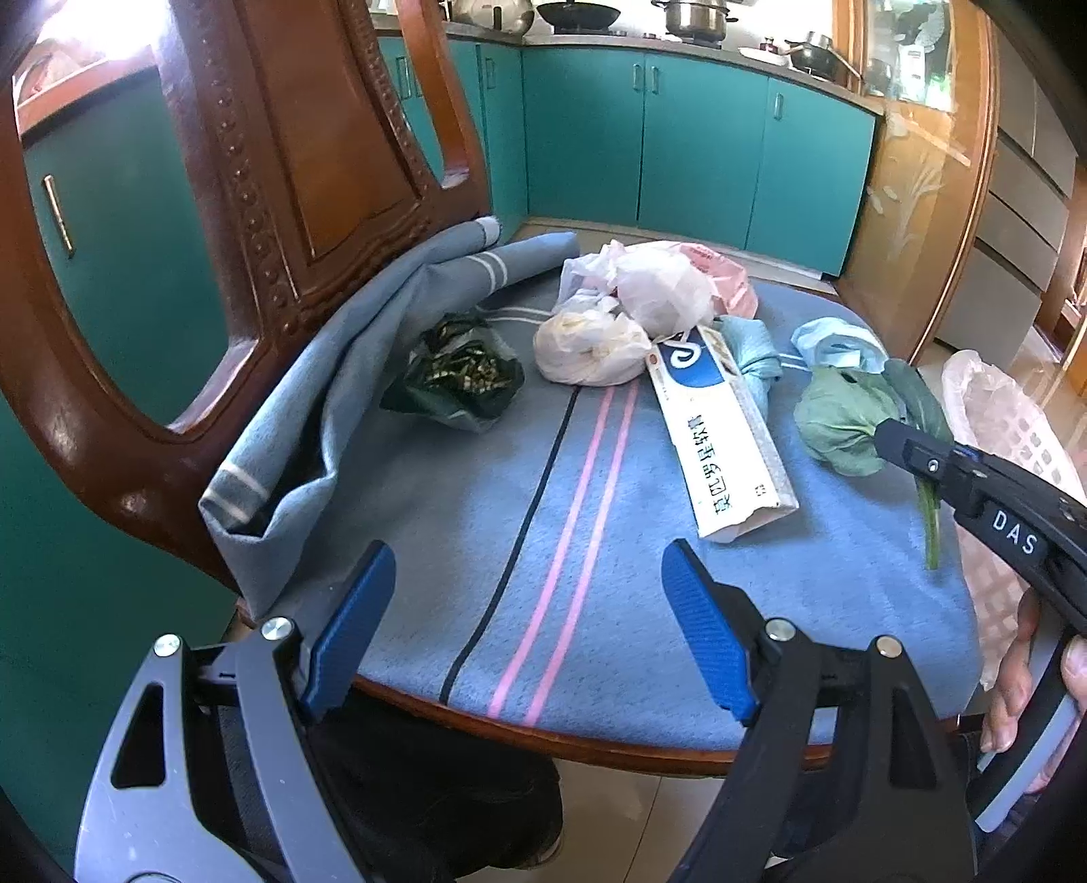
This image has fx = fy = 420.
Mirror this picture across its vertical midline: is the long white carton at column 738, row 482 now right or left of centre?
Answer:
left
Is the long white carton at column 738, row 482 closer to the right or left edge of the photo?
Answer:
right
